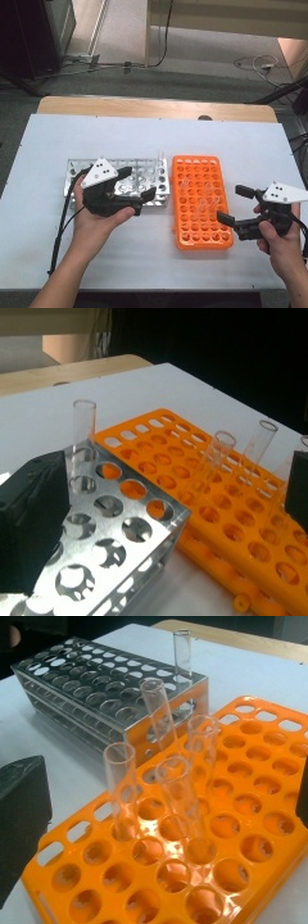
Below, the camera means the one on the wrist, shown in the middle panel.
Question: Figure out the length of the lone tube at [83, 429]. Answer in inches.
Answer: 1.8 in

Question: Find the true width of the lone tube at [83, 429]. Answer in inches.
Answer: 0.6 in

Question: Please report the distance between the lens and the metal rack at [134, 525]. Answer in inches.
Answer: 6.7 in

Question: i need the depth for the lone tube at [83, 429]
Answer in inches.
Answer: 7.5 in

